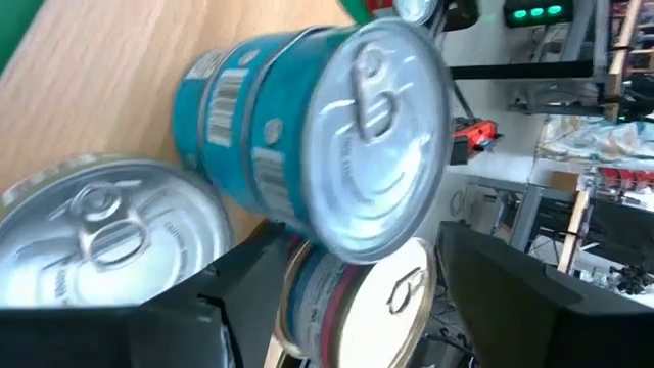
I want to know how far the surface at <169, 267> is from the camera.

approximately 13.7 cm

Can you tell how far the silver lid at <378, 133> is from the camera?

approximately 11.7 cm

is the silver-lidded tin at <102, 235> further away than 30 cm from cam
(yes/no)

no

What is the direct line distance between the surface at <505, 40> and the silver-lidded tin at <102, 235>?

approximately 338.6 cm

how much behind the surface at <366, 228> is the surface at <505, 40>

approximately 270.5 cm

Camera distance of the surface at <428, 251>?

approximately 19.9 cm

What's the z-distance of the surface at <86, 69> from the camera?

approximately 12.8 cm

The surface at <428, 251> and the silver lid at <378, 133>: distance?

approximately 11.0 cm

